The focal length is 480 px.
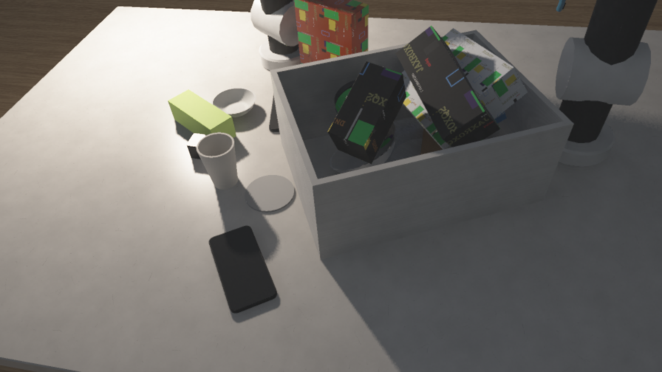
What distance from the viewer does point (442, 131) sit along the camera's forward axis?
72.1cm

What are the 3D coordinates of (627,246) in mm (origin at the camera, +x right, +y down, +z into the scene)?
(468, 95, 762)

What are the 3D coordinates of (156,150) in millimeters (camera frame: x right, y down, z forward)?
(-354, -73, 978)

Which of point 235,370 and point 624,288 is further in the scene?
point 624,288

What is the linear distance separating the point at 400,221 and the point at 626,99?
42.4 cm

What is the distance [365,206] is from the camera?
2.332 feet

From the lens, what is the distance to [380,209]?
0.727m

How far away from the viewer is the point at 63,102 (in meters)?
1.110

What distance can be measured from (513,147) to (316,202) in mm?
302

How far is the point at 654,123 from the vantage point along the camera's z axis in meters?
0.963

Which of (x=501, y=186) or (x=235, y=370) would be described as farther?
(x=501, y=186)

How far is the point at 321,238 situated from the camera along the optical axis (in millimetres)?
735

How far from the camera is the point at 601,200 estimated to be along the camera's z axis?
83.0cm

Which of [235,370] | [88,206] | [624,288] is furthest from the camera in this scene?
[88,206]

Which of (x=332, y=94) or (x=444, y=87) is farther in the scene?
(x=332, y=94)

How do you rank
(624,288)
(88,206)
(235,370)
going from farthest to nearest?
1. (88,206)
2. (624,288)
3. (235,370)

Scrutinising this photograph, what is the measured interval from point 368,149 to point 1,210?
681 millimetres

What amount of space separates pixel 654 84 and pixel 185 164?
101.2cm

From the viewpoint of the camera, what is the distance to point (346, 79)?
89.9 cm

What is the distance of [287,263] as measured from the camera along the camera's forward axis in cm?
77.0

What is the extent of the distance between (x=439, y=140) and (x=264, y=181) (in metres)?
0.331

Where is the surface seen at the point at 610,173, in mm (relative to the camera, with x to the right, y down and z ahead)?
(505, -22, 873)

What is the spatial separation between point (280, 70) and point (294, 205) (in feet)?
0.786
